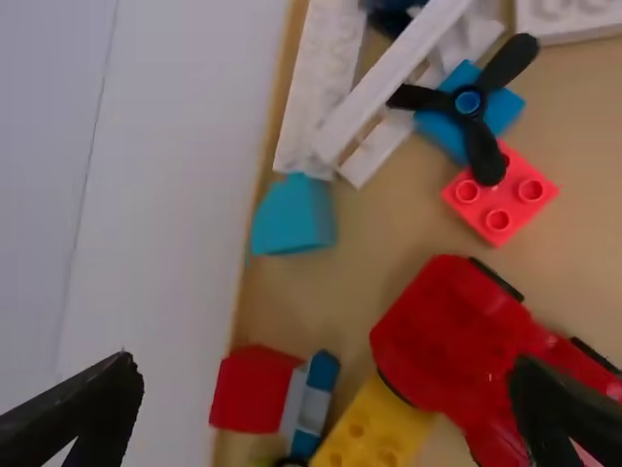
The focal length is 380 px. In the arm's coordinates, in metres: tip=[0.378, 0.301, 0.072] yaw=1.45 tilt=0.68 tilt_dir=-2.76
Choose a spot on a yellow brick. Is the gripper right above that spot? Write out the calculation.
Yellow brick: pixel (374, 430)
Spot straight below the gripper: (382, 338)
Error right in the image ≈ -0.005 m
Error up in the image ≈ -0.040 m
Image right, in the arm's axes = (cos(yaw), sin(yaw)) = (cos(1.45), sin(1.45)) = (0.121, 0.993)
Image up, in the arm's axes = (-sin(yaw), cos(yaw)) = (-0.993, 0.121)
Move = error right × image right + error up × image up = -0.005 × (0.121, 0.993) + (-0.040) × (-0.993, 0.121) = (0.039, -0.010) m
New position = tip + move = (0.378, 0.301) + (0.039, -0.010) = (0.417, 0.291) m
Length of the move = √(0.039² + (-0.010)²) = 0.040 m
Lined up (within 0.02 m)? 0.040 ≥ 0.02, so no
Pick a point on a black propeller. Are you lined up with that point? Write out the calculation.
Black propeller: pixel (471, 100)
Spot straight below the gripper: (382, 338)
Error right in the image ≈ 0.041 m
Error up in the image ≈ 0.097 m
Image right, in the arm's axes = (cos(yaw), sin(yaw)) = (cos(1.45), sin(1.45)) = (0.121, 0.993)
Image up, in the arm's axes = (-sin(yaw), cos(yaw)) = (-0.993, 0.121)
Move = error right × image right + error up × image up = 0.041 × (0.121, 0.993) + 0.097 × (-0.993, 0.121) = (-0.091, 0.052) m
New position = tip + move = (0.378, 0.301) + (-0.091, 0.052) = (0.287, 0.353) m
Length of the move = √((-0.091)² + 0.052²) = 0.105 m
Lined up (within 0.02 m)? 0.105 ≥ 0.02, so no
